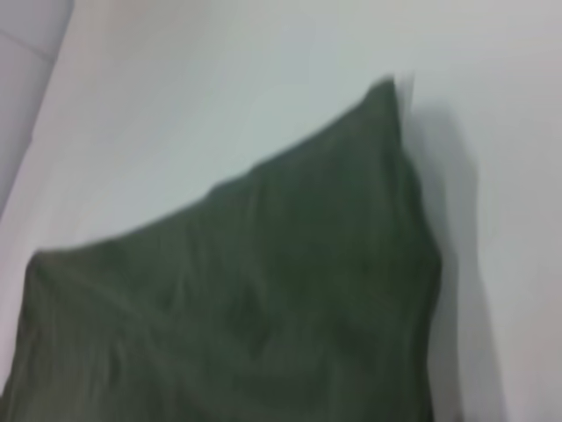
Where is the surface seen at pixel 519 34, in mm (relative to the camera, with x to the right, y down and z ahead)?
(116, -89, 266)

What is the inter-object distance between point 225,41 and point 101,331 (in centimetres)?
29.2

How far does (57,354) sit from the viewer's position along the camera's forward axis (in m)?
0.502

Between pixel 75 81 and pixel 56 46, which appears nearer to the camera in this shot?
pixel 75 81

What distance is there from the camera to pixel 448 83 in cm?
29.0

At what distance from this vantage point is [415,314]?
24.4 centimetres

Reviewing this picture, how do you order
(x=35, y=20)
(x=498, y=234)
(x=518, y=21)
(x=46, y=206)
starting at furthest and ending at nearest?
(x=35, y=20), (x=46, y=206), (x=518, y=21), (x=498, y=234)

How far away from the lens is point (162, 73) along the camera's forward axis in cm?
61.8

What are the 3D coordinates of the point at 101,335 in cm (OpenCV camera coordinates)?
(-15.4, 10.1, 44.7)

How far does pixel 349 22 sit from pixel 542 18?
0.487ft

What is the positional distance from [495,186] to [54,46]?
3.530ft

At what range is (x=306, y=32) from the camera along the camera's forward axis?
41.8 cm

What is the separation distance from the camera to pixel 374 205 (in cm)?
27.9

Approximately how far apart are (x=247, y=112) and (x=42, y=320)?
1.022 ft

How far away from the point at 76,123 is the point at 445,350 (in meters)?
0.715

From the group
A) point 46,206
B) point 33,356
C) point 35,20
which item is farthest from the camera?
point 35,20

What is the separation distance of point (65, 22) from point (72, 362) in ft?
2.889

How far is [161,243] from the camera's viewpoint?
43.4 centimetres

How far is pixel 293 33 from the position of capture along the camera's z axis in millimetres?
431

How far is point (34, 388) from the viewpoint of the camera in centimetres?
51.8

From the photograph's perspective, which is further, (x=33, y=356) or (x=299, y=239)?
(x=33, y=356)

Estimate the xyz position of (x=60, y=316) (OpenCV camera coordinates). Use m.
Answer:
(-0.220, 0.101, 0.523)
